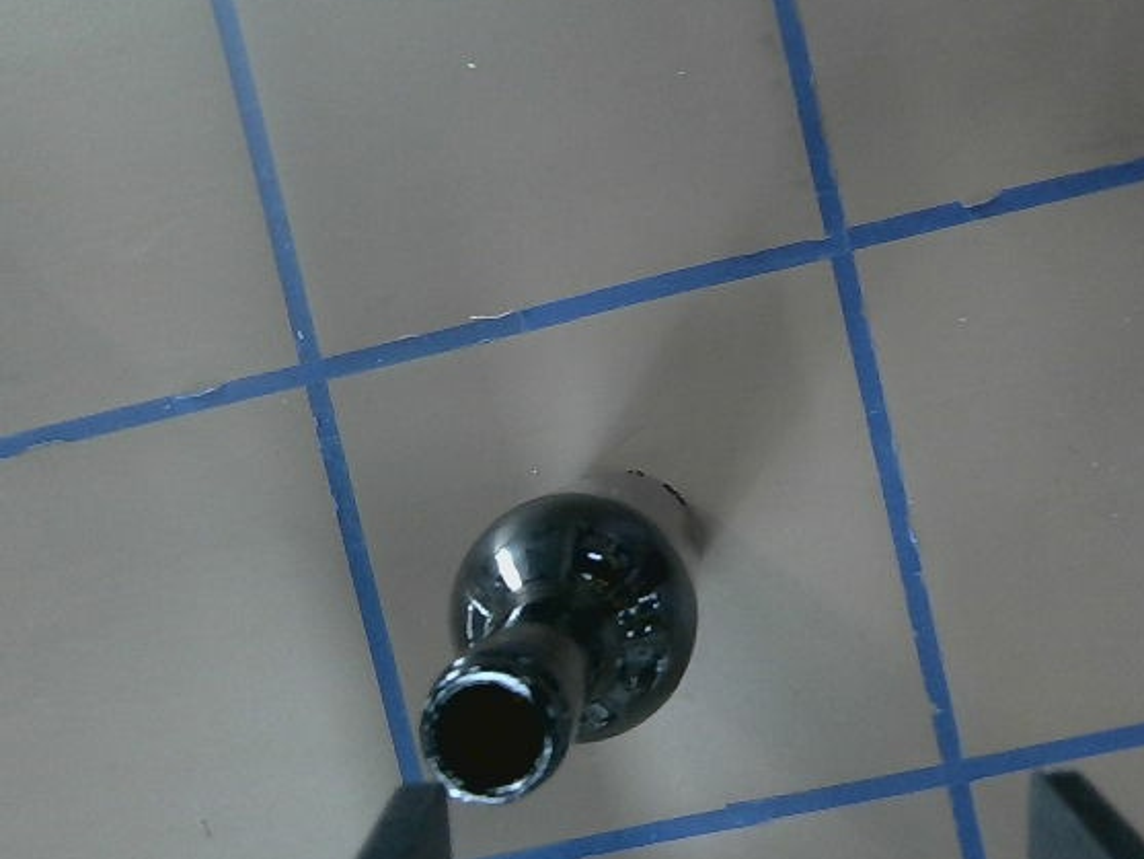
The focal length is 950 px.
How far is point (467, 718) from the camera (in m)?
0.186
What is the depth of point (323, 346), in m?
0.430
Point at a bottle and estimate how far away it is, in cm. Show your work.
Pixel: (572, 594)
Edge pixels: (489, 526), (619, 733)
Size in pixels = sqrt((619 - 489)^2 + (733 - 526)^2) = 244 px
Real size: about 7.0 cm
Distance from the camera = focal length * real size / size in pixels = 950 * 7.0 / 244 = 27.3 cm
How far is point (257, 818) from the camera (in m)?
0.444
